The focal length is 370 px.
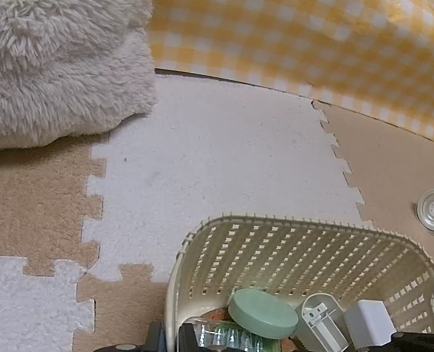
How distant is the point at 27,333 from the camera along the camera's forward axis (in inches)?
8.13

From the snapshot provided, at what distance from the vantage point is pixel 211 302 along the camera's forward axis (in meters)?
0.255

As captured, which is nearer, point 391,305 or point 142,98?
point 391,305

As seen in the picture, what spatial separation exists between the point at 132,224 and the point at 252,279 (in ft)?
0.362

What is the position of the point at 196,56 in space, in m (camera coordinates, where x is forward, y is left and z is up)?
(0.458, 0.022, 0.156)

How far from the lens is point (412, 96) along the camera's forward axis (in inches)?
20.98

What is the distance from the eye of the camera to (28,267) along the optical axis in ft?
0.790

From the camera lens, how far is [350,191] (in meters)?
0.410

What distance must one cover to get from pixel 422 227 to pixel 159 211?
0.328 m

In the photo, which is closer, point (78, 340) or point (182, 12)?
point (78, 340)

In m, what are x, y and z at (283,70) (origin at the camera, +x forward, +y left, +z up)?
(0.488, -0.094, 0.149)

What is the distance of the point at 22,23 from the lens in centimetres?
21.8

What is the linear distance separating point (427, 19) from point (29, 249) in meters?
0.542

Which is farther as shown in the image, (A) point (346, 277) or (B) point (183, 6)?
(B) point (183, 6)

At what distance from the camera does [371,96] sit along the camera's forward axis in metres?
0.538

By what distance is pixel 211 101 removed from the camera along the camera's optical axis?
448 mm

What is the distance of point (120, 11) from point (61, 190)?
0.535ft
